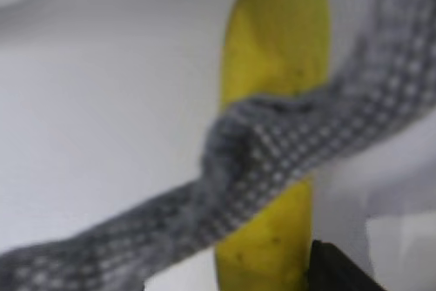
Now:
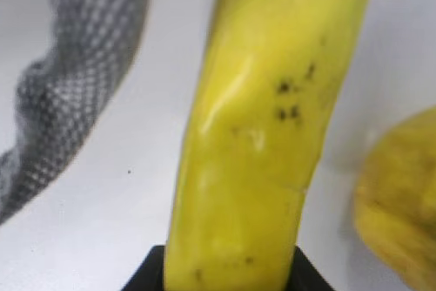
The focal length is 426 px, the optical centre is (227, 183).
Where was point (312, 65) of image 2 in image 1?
moved
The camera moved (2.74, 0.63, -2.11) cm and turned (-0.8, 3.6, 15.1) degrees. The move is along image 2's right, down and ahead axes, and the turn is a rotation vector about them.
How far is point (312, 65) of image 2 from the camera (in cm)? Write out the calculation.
In image 1: it moved, so can't triangulate
Depth by eye ≈ 8.9 cm
